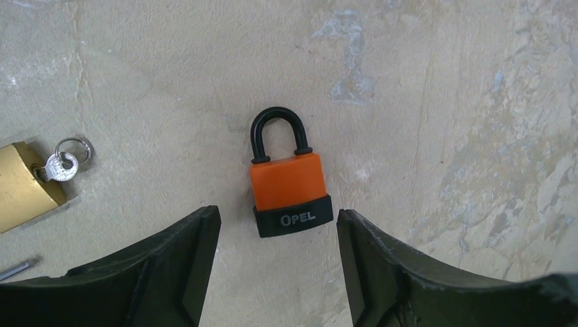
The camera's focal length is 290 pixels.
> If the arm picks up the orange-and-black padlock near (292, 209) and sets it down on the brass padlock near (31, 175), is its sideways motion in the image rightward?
no
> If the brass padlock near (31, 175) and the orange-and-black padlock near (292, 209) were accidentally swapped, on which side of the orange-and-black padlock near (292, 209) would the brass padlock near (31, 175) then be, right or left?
right
